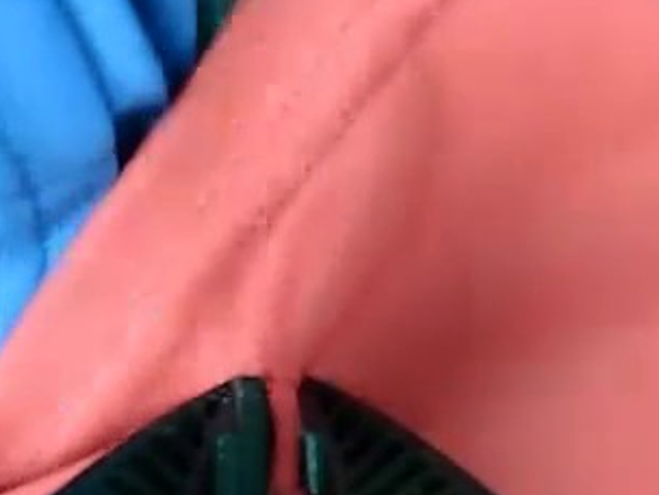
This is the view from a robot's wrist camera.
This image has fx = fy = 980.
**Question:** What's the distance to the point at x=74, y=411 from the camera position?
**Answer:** 121 millimetres

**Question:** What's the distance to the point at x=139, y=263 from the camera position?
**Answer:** 118 millimetres

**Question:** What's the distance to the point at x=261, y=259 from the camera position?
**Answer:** 122 millimetres

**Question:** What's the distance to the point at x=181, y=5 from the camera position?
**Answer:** 109 millimetres

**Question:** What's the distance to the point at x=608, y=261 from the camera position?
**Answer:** 138 millimetres

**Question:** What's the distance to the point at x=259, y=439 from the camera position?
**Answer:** 123 millimetres

